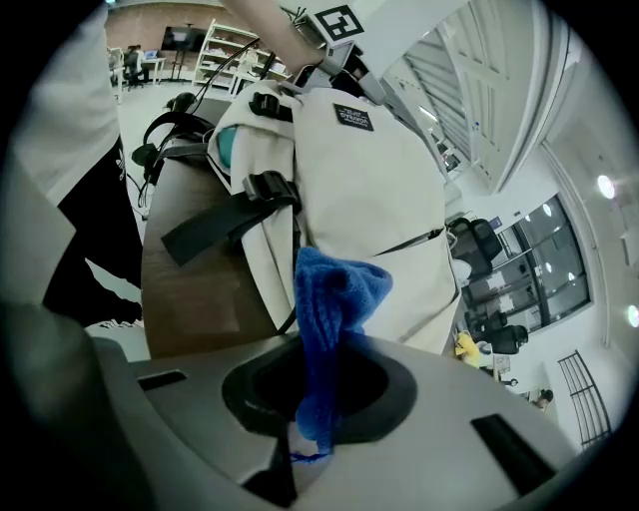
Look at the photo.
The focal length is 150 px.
The surface at (436, 151) is it farther from camera than the surface at (457, 271)?
=> Yes
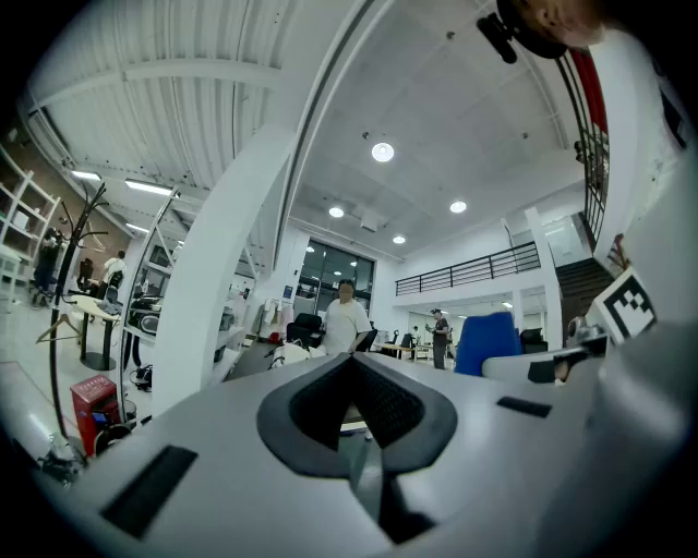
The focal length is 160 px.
The surface at (289, 160) is it farther from camera than the surface at (462, 221)?
=> No
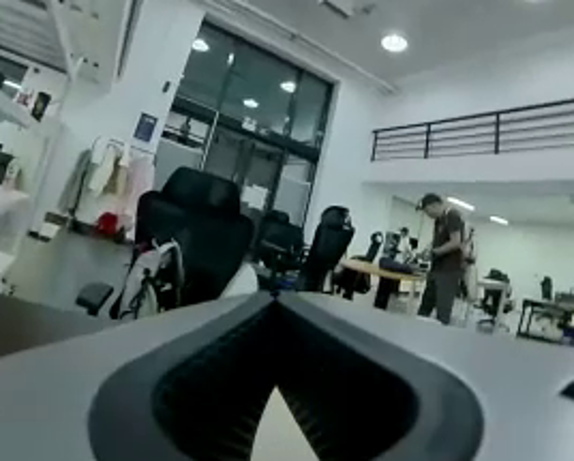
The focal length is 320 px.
The surface at (465, 146) is it farther from camera than the surface at (146, 58)?
=> Yes
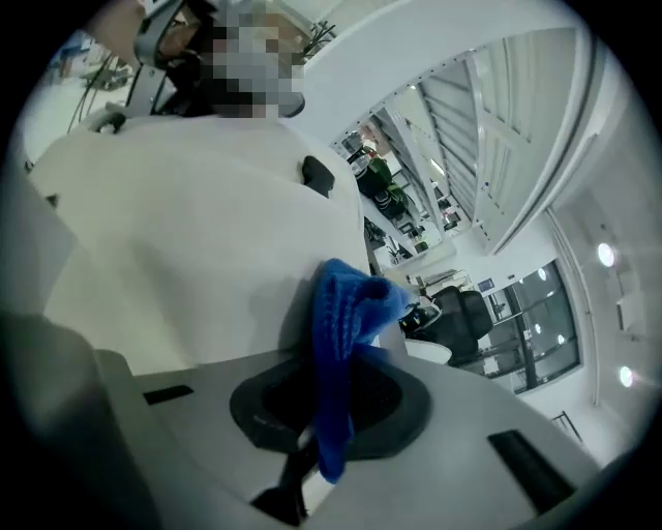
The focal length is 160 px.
The surface at (412, 216) is it farther from camera than the surface at (412, 288)?
=> No
